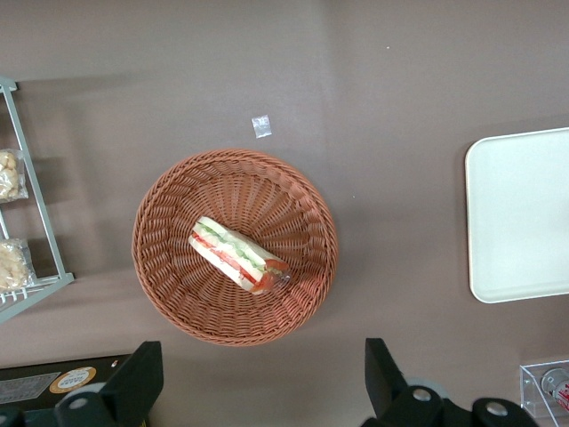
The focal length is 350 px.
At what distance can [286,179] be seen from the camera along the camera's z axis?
0.487 meters

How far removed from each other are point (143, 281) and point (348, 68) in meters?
0.435

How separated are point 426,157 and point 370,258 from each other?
0.180m

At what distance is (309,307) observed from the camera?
20.02 inches

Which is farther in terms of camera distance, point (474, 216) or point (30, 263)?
point (474, 216)

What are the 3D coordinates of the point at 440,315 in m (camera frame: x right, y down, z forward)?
(0.255, 0.160, 0.570)

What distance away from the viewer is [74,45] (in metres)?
0.504

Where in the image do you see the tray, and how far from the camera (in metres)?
(524, 223), 0.541 metres

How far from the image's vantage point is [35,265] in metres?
0.557

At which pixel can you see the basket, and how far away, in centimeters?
(231, 334), 52.9 centimeters

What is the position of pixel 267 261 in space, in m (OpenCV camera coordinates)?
(-0.026, 0.054, 0.443)

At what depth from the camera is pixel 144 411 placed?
0.128m

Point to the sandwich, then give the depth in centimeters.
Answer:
(236, 255), 45.2 centimeters

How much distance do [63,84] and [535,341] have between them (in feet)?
2.816

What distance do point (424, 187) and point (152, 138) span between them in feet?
1.399

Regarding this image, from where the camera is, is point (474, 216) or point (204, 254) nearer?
point (204, 254)

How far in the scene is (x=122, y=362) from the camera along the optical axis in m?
0.552

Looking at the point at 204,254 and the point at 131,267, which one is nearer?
the point at 204,254

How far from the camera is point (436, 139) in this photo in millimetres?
523

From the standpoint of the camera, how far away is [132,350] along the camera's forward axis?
58.4cm
